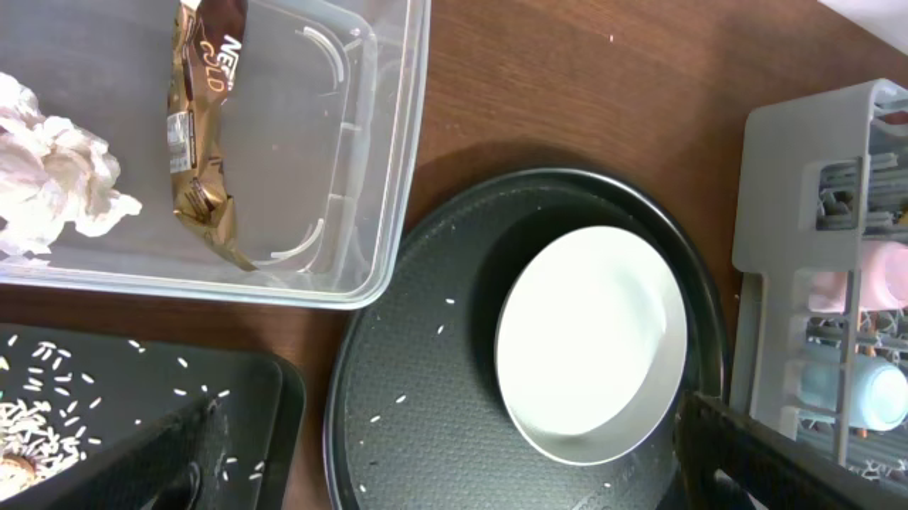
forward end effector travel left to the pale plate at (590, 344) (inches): 9
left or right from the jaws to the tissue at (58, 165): left
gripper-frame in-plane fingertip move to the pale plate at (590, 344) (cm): right 11; down 16
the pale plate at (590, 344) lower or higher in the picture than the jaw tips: higher
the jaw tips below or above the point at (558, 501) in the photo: above
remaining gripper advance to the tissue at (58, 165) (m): 0.13
